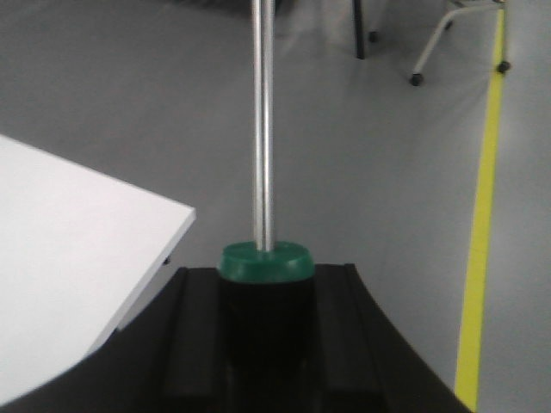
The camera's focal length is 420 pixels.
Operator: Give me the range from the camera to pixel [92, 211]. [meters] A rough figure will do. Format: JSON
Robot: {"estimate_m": 0.6}
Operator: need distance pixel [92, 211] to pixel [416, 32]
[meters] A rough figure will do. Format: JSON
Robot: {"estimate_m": 2.5}
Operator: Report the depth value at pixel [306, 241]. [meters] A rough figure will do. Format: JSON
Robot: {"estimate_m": 1.5}
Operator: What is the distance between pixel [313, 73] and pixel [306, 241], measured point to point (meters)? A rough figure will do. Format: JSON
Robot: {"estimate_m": 1.1}
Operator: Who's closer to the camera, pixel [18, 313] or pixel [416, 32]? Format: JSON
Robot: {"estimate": "pixel [18, 313]"}
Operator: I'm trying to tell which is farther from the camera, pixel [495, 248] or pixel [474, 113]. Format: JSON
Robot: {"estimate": "pixel [474, 113]"}
